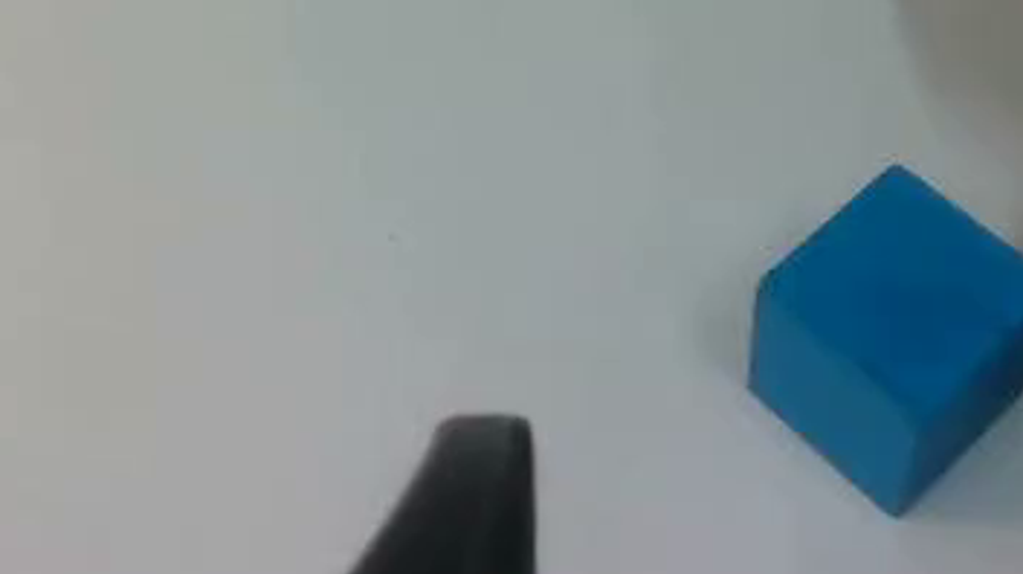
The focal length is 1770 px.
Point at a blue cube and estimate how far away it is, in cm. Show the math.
Position in the image: (899, 329)
Edges: (800, 434), (988, 229)
Apparent size = sqrt((988 - 800)**2 + (434 - 229)**2) = 278 px
Real size ~ 6.7 cm
Distance = focal length * real size / apparent size = 1770 * 6.7 / 278 = 42.7 cm
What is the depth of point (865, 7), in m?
0.516
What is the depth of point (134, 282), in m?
0.466
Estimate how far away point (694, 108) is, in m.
0.495
